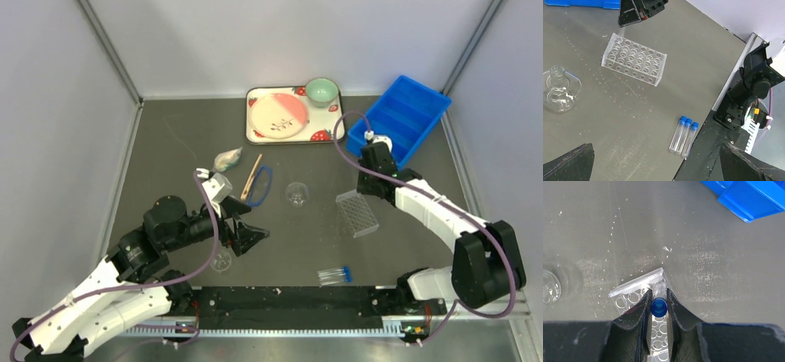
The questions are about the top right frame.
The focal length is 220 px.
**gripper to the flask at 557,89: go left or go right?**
Left.

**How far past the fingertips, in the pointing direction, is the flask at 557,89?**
Approximately 0.189 meters.

